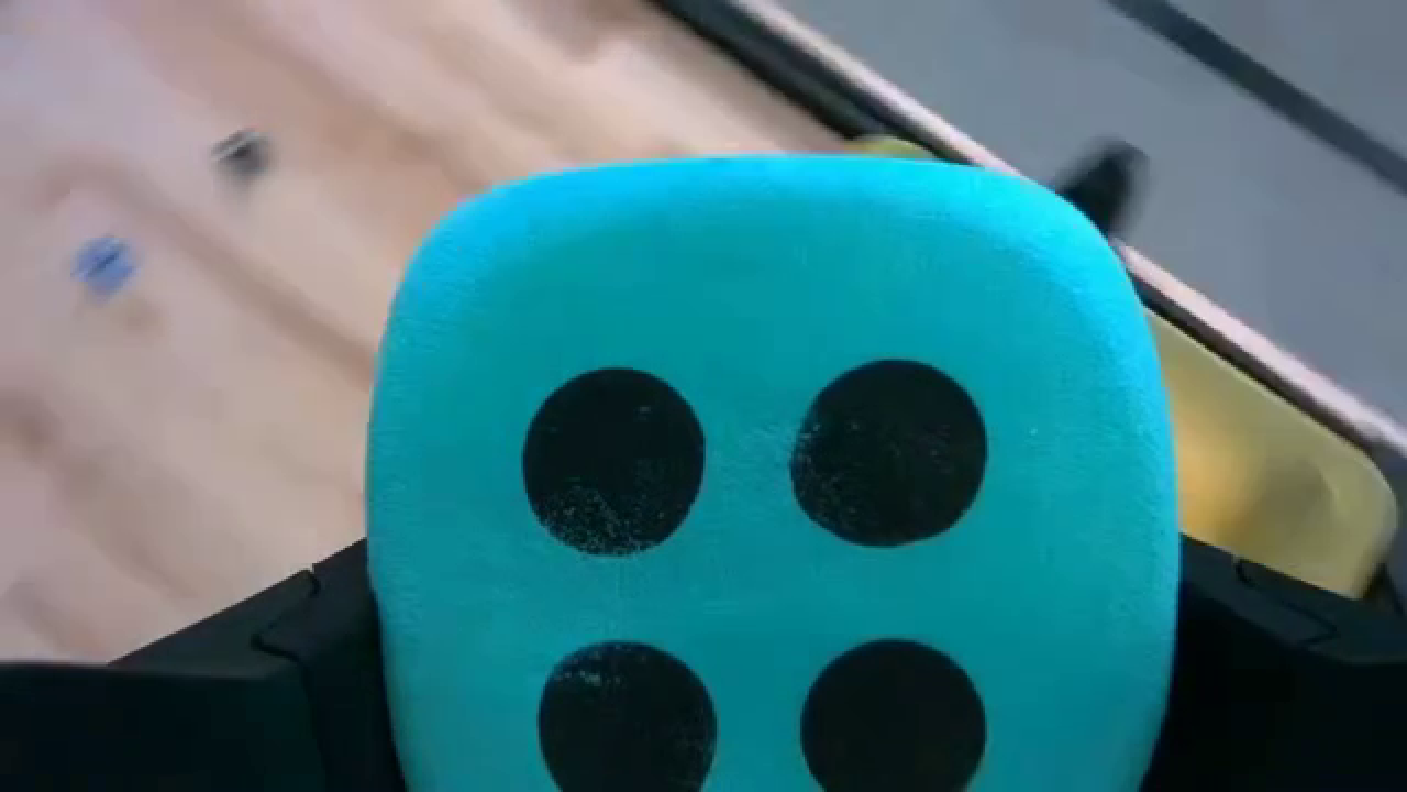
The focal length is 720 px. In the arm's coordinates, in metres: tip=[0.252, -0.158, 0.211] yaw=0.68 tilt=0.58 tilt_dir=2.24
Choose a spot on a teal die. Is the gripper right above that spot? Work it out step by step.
Teal die: pixel (768, 476)
Going straight down, the gripper lands at: (770, 516)
Error right in the image ≈ -0.004 m
Error up in the image ≈ 0.002 m
Image right, in the arm's axes = (cos(yaw), sin(yaw)) = (cos(0.68), sin(0.68)) = (0.778, 0.629)
Image up, in the arm's axes = (-sin(yaw), cos(yaw)) = (-0.629, 0.778)
Move = error right × image right + error up × image up = -0.004 × (0.778, 0.629) + 0.002 × (-0.629, 0.778) = (-0.004, -0.001) m
Target = tip + move = (0.252, -0.158) + (-0.004, -0.001) = (0.248, -0.159) m
Distance to move = √((-0.004)² + (-0.001)²) = 0.004 m
Lined up (within 0.02 m)? 0.004 < 0.02, so yes
